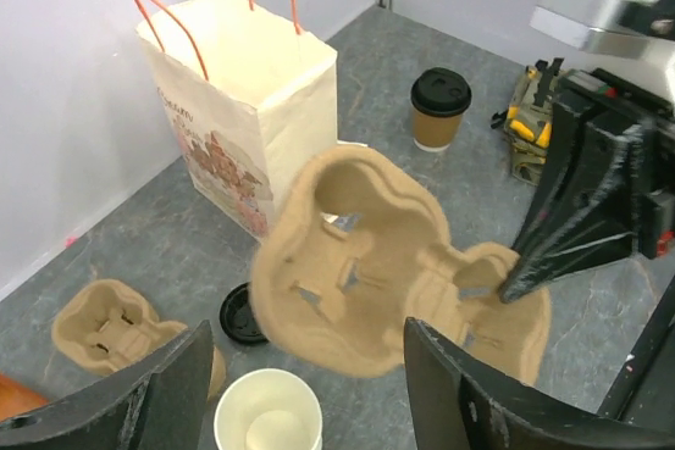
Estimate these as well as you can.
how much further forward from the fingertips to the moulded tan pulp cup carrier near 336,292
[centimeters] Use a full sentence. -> In the pointing direction, the distance still to close between the jaws and the moulded tan pulp cup carrier near 336,292 is 8.6 centimeters.
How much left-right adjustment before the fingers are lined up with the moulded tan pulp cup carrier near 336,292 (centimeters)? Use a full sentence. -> Measured sideways from the fingers, the position of the moulded tan pulp cup carrier near 336,292 is 1.6 centimeters right.
